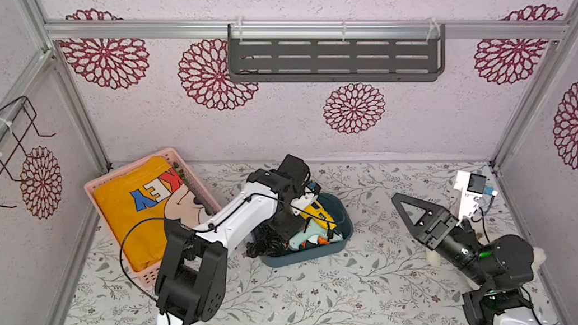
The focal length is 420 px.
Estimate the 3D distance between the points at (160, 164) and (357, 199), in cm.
54.8
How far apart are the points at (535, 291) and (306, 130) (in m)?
0.711
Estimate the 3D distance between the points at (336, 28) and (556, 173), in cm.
64.6
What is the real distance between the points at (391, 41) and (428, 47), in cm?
8.4
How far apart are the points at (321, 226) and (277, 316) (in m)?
0.235
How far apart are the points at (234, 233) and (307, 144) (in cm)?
65.0
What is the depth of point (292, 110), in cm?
115.4
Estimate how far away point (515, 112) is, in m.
1.151
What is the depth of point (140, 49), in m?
1.003
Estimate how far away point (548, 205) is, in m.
1.082
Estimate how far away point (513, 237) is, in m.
0.604
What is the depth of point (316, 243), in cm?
102.3
